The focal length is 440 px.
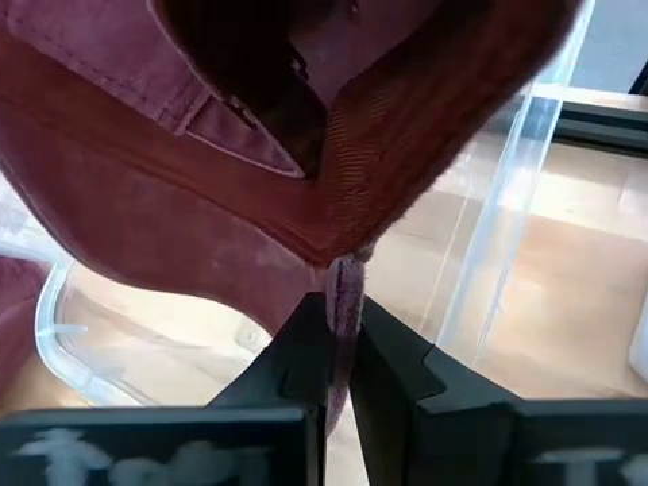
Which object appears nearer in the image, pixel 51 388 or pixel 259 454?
pixel 259 454

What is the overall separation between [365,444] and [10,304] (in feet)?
1.407

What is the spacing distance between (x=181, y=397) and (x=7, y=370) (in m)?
0.163

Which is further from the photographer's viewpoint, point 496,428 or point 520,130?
point 520,130

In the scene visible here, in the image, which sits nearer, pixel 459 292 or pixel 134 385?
pixel 459 292

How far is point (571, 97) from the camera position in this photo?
300 mm

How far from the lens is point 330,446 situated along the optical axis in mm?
283

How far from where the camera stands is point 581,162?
0.293m

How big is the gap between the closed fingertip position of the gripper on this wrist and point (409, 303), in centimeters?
19.6

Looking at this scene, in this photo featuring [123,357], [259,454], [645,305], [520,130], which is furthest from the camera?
[123,357]

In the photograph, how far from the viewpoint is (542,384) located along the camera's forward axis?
0.261 meters

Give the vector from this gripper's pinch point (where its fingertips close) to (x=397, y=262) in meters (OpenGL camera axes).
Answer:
(0.046, 0.005, -0.199)

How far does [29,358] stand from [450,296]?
1.198 feet

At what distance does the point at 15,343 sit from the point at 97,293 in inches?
2.88

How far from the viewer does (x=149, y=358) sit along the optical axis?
1.140ft

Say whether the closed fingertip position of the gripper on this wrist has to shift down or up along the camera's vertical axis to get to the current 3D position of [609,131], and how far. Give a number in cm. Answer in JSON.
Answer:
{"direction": "up", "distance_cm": 8.8}

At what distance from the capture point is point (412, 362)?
0.070 metres

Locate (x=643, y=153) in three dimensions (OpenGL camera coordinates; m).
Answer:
(0.197, 0.055, -0.279)

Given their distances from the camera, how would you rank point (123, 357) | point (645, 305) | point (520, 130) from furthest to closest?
point (123, 357) → point (520, 130) → point (645, 305)

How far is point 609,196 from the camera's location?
28.2 centimetres

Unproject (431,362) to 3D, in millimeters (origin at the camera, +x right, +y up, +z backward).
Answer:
(17, -19, -70)

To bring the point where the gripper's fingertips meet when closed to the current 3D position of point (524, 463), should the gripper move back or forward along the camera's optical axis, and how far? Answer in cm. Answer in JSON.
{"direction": "back", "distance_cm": 7.4}

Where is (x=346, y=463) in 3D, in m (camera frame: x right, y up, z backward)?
(0.014, -0.140, -0.279)

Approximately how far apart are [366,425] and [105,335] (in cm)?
34.6

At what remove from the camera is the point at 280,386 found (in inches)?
2.46

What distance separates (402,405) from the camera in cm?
6.3

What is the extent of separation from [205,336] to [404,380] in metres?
0.297
